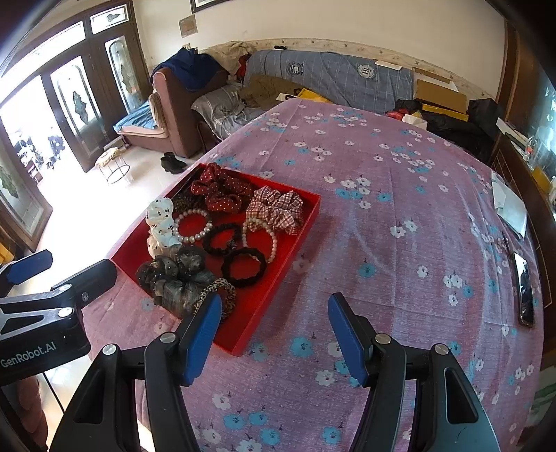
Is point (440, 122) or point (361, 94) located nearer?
point (440, 122)

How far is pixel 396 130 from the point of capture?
19.43 inches

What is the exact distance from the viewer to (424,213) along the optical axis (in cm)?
31.4

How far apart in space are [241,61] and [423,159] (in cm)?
195.0

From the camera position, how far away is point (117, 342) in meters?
0.21

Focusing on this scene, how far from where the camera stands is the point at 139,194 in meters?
1.63

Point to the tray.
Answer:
[306,222]

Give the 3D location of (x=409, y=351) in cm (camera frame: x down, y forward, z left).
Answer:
(4.8, 7.0, -5.8)

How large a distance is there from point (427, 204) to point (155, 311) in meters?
0.48

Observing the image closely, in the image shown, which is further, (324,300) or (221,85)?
(221,85)

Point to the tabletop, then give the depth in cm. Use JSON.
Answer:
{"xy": [399, 216], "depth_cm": 31.2}

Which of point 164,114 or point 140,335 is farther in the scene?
point 164,114

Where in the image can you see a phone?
(524, 288)

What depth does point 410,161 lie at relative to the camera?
404mm

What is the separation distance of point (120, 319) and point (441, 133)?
4.903 feet

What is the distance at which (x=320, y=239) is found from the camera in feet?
0.96

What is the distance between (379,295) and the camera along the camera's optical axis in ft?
0.79

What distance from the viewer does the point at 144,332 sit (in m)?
0.22

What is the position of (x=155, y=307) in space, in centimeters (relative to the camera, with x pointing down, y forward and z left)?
(9.1, 24.7, 16.1)

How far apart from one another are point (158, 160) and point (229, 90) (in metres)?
1.05
